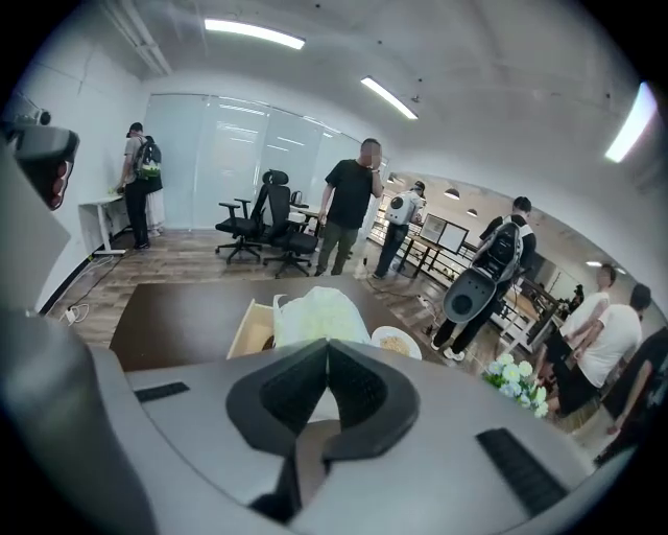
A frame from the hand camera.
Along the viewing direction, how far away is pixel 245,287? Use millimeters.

~460 mm

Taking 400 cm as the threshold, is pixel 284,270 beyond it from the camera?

no

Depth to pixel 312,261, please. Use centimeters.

~241.9 cm

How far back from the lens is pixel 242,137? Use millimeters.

~2047 mm

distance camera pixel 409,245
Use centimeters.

~275.9 cm

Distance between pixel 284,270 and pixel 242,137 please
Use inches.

~95.1 in

